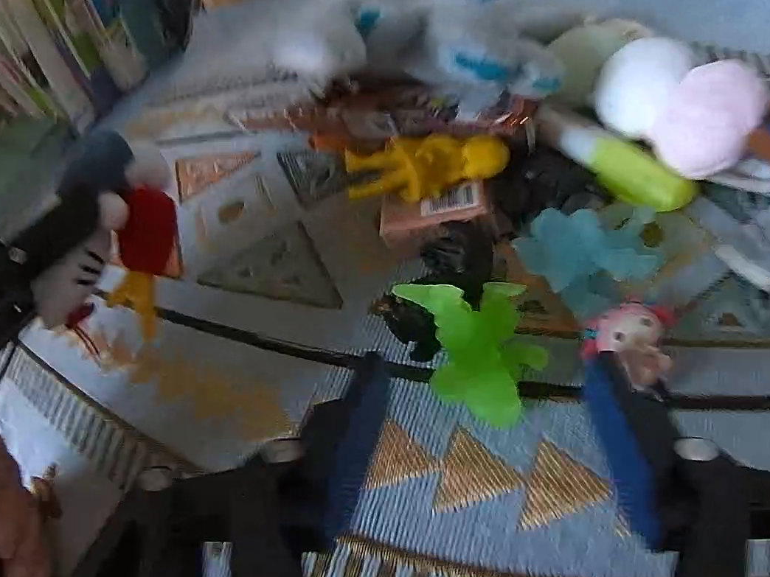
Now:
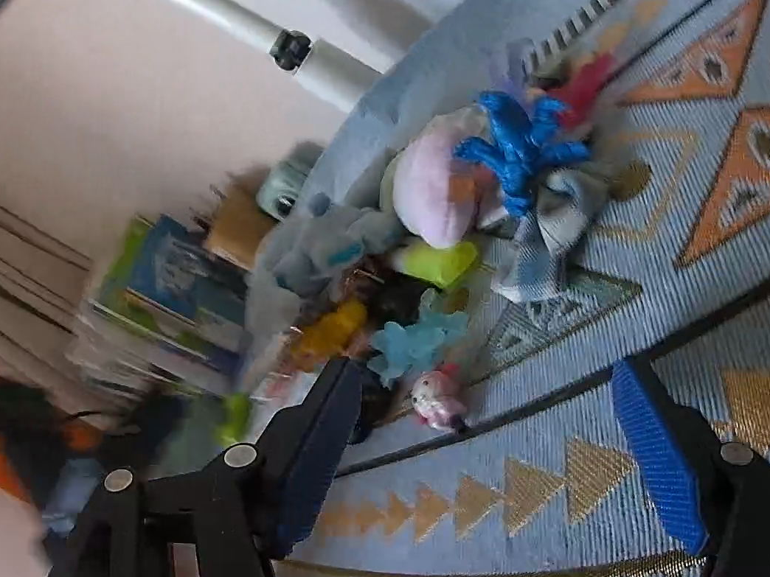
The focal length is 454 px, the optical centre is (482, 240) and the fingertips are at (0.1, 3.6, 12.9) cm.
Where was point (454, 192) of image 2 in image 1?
[748, 139]
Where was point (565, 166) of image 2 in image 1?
out of view
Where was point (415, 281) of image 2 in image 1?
[580, 174]
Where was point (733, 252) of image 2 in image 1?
out of view
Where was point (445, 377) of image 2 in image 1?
[660, 324]
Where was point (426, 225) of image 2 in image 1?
[679, 140]
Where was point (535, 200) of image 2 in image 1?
out of view
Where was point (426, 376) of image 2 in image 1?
[644, 312]
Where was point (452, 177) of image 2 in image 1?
[757, 124]
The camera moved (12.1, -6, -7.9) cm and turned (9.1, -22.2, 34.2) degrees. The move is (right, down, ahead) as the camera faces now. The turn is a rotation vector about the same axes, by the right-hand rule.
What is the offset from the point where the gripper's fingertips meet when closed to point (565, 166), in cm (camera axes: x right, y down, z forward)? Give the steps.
Same point in image 1: out of view, so can't triangulate
Depth ≈ 16.9 cm
Right of the camera = (x - centre x) * depth / focal length = (565 - 482) * 16.9 / 454 = 3.1 cm
Down from the camera = (y - centre y) * depth / focal length = (166 - 240) * 16.9 / 454 = -2.8 cm
Offset = (right, down, depth) - fingertips = (3.1, -2.8, 16.9) - (0.1, 3.6, 12.9) = (3.0, -6.4, 4.0) cm
Would closing now pinch that exact spot? no
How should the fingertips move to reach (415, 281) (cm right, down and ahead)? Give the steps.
Same point in image 1: (580, 174)
Lens distortion: small
With the camera's turn undone = (580, 174) rotated by (-9.1, 22.2, -34.2) degrees = (732, 133)
Disparity in x = 732 - 415 = 317 px
Pixels from centre = 732 - 482 = 250 px
Depth = (focal length * move right - pixels from centre * move ahead) / disparity = (454 * 12.1 - 250 * (-7.9)) / 317 = (5493.4 - (-1975)) / 317 = 7468.4 / 317 = 23.6 cm
Right of the camera = (x - centre x) * depth / focal length = (415 - 482) * 23.6 / 454 = -3.5 cm
Down from the camera = (y - centre y) * depth / focal length = (281 - 240) * 23.6 / 454 = 2.1 cm
Offset = (right, down, depth) - fingertips = (-3.5, 2.1, 23.6) - (0.1, 3.6, 12.9) = (-3.6, -1.5, 10.7) cm
Would closing now pinch that exact spot? no
